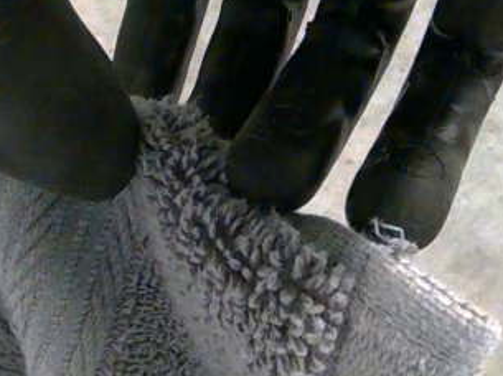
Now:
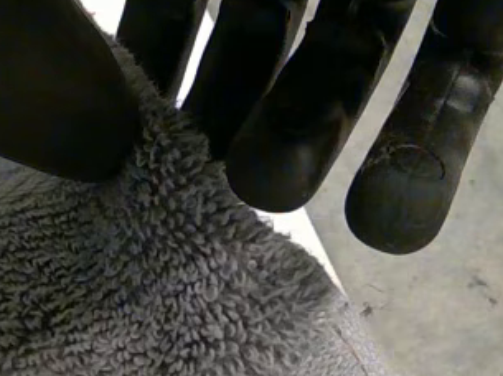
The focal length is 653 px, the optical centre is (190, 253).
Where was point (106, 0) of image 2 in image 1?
hidden
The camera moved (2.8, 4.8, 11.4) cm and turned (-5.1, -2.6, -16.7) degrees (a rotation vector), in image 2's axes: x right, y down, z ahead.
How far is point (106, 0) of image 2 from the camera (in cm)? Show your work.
In image 1: hidden, so can't triangulate
Depth by eye ≈ 45.4 cm
